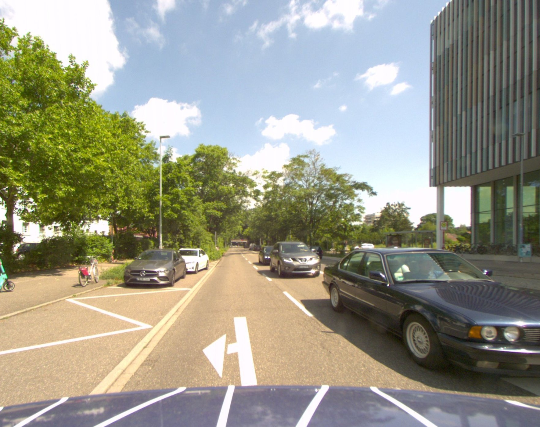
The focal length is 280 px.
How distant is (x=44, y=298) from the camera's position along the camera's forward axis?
7.11 m

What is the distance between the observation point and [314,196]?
151 feet

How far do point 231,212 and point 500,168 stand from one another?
94.1 ft

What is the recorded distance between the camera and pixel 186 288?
10428mm

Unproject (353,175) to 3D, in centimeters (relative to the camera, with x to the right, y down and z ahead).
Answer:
(1170, -532, 4386)

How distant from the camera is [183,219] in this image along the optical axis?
1991 centimetres

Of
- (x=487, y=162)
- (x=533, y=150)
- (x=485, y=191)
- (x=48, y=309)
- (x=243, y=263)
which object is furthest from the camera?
(x=485, y=191)

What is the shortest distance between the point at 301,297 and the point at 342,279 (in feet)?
8.46

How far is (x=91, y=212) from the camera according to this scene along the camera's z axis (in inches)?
755

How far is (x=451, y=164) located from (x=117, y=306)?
3714cm

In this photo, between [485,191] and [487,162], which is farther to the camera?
[485,191]

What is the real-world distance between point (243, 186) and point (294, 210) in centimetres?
1348

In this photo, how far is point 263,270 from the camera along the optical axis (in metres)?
16.2

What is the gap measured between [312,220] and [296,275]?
34.5m

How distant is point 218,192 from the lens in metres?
36.6

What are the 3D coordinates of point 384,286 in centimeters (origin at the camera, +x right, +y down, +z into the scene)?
(170, 113, 439)

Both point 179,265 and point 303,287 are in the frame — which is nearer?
point 303,287

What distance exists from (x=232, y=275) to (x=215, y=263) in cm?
1185

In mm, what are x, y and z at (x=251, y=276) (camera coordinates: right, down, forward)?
(-977, 3097, 13399)

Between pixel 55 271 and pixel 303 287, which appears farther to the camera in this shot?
pixel 55 271

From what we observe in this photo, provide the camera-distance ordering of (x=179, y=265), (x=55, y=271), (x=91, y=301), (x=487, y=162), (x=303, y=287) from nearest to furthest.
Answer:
(x=91, y=301) → (x=303, y=287) → (x=179, y=265) → (x=55, y=271) → (x=487, y=162)

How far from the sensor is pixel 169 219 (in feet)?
67.8

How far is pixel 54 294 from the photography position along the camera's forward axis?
25.5 ft
